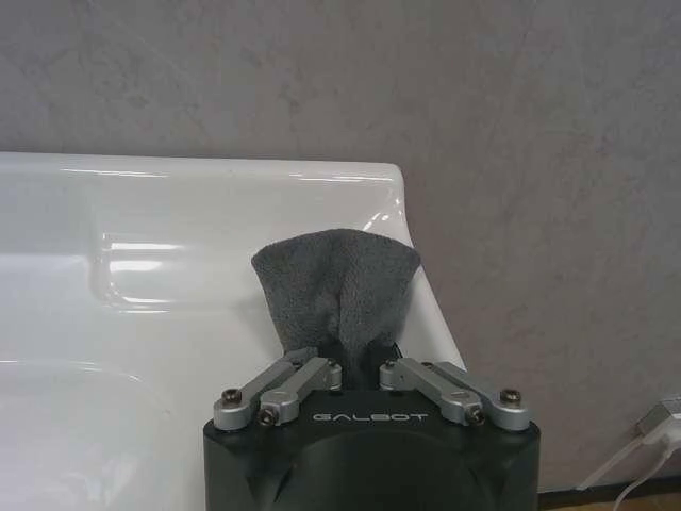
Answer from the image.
Is the point at (x=525, y=119) farther from the camera than the point at (x=96, y=30)?
Yes.
closer one? the point at (x=660, y=291) / the point at (x=54, y=132)
The point at (x=54, y=132).
Is the point at (x=167, y=454) out past 500mm from the camera?
No.
